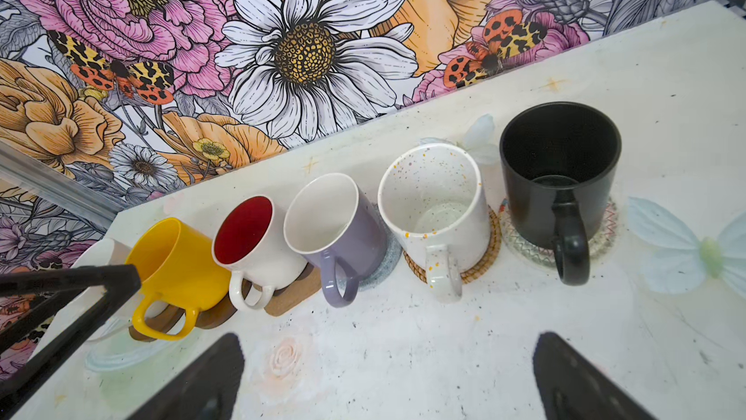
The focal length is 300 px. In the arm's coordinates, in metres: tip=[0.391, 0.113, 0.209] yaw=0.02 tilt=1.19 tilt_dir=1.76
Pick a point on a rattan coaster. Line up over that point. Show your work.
Rattan coaster: pixel (492, 250)
Going straight down, the gripper lands at: (483, 404)
Offset right in the picture ≈ 0.034 m
Offset up in the picture ≈ 0.116 m
Picture right, in the arm's axes = (cos(yaw), sin(yaw)) = (cos(0.02), sin(0.02)) = (1.000, 0.020)
Picture up, in the arm's axes = (-sin(yaw), cos(yaw)) = (-0.020, 1.000)
Move = offset right × picture right + offset up × picture up = 0.034 × (1.000, 0.020) + 0.116 × (-0.020, 1.000) = (0.032, 0.117) m
Target = tip + move = (0.391, 0.113) + (0.032, 0.117) = (0.423, 0.230) m
Distance to move = √(0.032² + 0.117²) = 0.121 m
Lined up already (within 0.02 m)? 0.121 ≥ 0.02, so no
